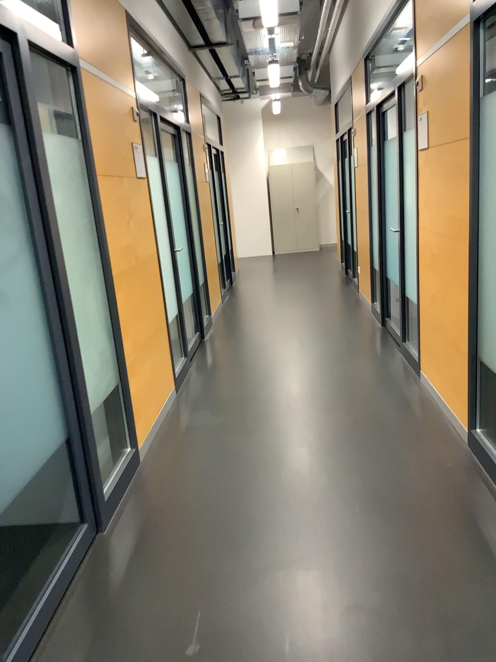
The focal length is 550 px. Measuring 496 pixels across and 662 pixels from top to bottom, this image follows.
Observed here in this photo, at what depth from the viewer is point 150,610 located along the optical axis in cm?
196

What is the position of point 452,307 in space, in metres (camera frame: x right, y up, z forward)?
(1.09, 0.08, 2.90)

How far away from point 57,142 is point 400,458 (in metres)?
2.26

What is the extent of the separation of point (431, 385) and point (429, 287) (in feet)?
2.00

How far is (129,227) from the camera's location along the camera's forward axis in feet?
10.7

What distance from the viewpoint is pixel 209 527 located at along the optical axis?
7.93 feet

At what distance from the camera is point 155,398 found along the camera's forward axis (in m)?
3.41

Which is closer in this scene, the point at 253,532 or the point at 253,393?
the point at 253,532

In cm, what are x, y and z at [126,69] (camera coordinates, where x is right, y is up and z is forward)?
(-75, 158, 342)

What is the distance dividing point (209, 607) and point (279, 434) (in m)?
1.40

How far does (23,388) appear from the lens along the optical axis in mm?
1936

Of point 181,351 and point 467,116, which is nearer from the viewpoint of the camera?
point 467,116

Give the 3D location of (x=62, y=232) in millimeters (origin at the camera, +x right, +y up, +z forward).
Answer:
(-782, 385, 2318)

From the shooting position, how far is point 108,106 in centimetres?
297

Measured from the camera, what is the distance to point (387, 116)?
185 inches

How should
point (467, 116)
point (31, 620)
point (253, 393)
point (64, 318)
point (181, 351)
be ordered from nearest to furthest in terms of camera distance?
1. point (31, 620)
2. point (64, 318)
3. point (467, 116)
4. point (253, 393)
5. point (181, 351)

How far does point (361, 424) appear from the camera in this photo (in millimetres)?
3309

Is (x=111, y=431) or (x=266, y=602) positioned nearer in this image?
(x=266, y=602)

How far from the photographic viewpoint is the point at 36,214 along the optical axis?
2053 millimetres

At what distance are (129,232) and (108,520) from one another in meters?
1.62

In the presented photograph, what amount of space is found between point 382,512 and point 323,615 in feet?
2.15

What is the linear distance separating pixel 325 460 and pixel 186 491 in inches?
29.6

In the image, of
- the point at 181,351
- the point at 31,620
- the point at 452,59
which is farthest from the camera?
the point at 181,351
